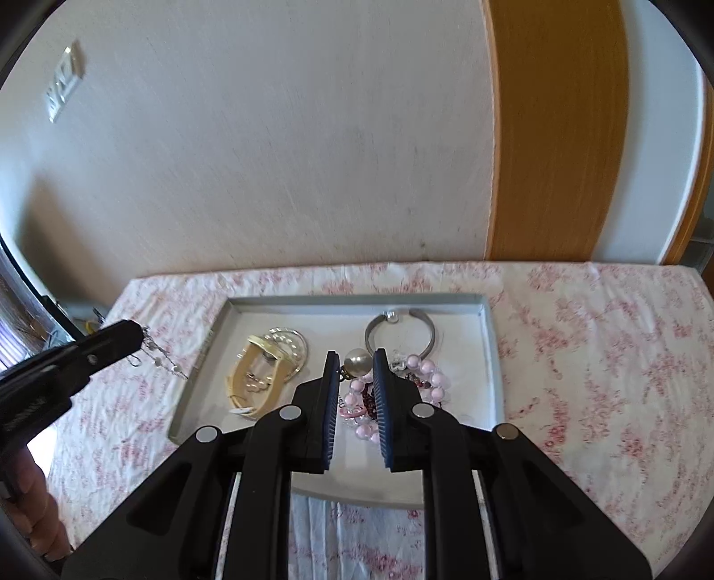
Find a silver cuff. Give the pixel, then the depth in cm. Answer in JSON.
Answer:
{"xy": [400, 328], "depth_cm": 26.9}

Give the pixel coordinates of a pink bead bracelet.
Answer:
[429,370]

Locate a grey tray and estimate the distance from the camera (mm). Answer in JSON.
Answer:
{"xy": [489, 353], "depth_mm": 222}

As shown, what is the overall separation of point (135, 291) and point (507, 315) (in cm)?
65.1

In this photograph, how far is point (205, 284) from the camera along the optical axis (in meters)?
0.39

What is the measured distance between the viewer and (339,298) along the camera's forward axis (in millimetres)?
285

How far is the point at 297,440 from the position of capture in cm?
7.1

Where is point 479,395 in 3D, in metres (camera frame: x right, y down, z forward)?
(0.105, 0.090, 0.207)

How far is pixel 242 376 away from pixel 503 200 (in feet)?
1.07

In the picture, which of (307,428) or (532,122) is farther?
(532,122)

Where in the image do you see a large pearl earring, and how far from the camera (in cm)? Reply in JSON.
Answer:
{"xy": [357, 362], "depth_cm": 12.9}

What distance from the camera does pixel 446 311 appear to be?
266mm

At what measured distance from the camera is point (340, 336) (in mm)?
278

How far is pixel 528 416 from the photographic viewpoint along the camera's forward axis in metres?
0.18

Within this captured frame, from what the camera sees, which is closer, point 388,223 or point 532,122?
point 532,122

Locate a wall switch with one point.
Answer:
(65, 87)

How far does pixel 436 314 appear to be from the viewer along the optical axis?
0.27 m

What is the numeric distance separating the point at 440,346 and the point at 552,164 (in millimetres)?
222

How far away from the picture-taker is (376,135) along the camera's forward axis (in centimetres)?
24.3

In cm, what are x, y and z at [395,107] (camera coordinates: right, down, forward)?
(3.7, -17.2, 21.7)

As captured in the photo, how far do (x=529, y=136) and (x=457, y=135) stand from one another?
7.4 centimetres

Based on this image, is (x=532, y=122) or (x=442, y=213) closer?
(x=532, y=122)
